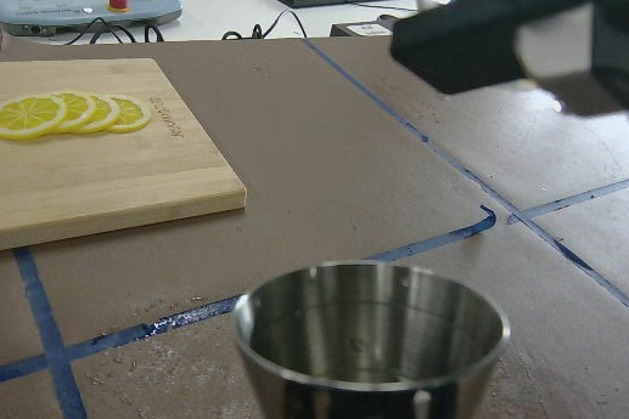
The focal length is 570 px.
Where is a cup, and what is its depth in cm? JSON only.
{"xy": [371, 357], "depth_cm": 13.6}
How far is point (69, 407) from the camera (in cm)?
28.3
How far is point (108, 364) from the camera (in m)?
0.307
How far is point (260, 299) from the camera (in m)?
0.124
